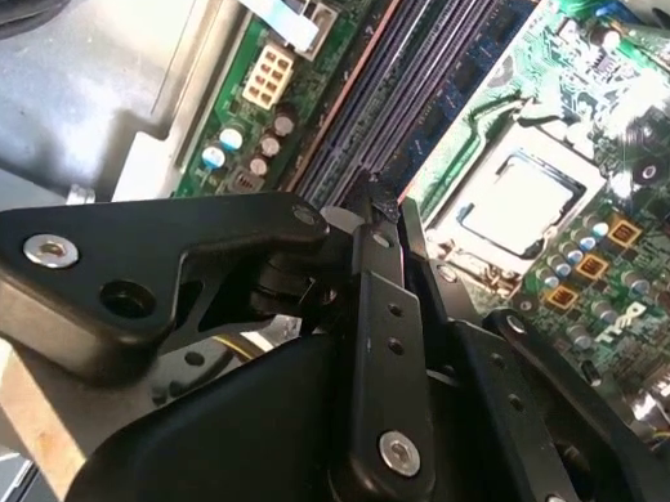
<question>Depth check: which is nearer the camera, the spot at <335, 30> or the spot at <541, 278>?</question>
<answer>The spot at <335, 30> is in front.</answer>
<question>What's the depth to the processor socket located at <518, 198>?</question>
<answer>Depth: 19.3cm.</answer>
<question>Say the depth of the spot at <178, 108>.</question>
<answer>About 19.8cm.</answer>
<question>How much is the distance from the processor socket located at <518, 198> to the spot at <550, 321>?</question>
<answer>Best guess: 7.0cm.</answer>
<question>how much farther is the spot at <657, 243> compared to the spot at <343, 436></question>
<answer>Looks like 14.2cm.</answer>
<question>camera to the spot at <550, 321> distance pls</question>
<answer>22.9cm or so.</answer>
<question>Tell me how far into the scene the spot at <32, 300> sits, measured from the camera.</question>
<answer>I'd estimate 6.5cm.</answer>
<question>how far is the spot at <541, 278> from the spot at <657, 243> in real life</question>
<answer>~5.1cm</answer>
